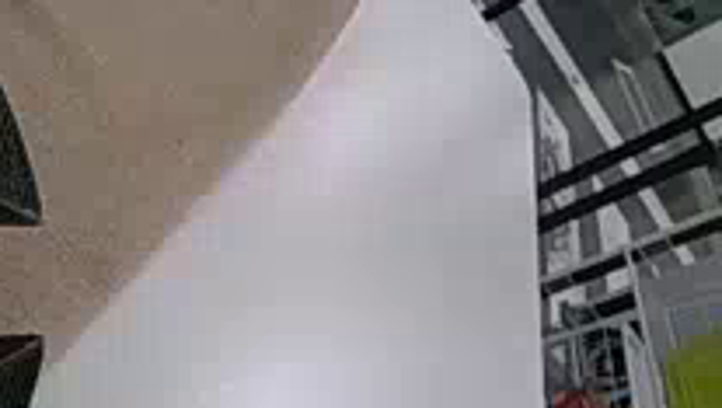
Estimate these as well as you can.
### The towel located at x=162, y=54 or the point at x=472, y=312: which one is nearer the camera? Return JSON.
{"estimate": "towel located at x=162, y=54"}

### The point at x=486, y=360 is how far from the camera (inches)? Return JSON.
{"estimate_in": 25.7}

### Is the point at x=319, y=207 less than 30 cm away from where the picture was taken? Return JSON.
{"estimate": false}

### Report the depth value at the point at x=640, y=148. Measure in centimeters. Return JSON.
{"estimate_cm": 235.7}

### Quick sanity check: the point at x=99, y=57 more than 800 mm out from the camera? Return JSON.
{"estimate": false}

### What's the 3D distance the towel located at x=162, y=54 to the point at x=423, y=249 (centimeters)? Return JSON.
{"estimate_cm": 29.0}

